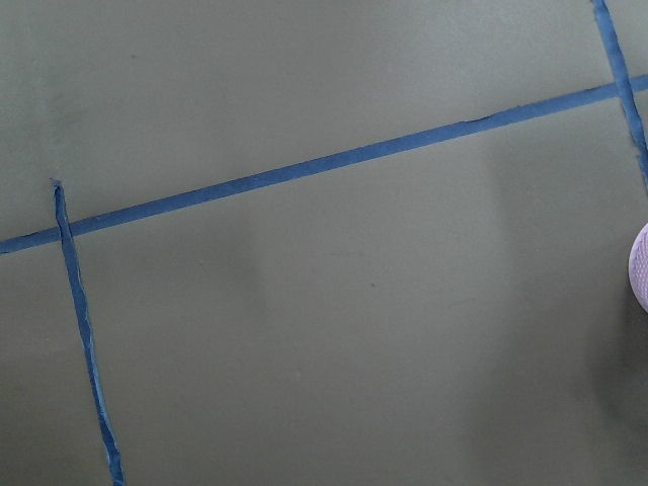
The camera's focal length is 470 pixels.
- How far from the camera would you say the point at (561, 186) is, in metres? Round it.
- 0.32 metres
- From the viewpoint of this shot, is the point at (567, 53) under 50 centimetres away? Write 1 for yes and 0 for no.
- 1
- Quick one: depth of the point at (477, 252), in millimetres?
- 320 millimetres
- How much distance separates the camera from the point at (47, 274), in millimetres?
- 340 millimetres
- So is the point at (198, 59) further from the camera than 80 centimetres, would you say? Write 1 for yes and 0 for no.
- 0
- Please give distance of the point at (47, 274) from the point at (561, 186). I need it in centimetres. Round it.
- 37 centimetres
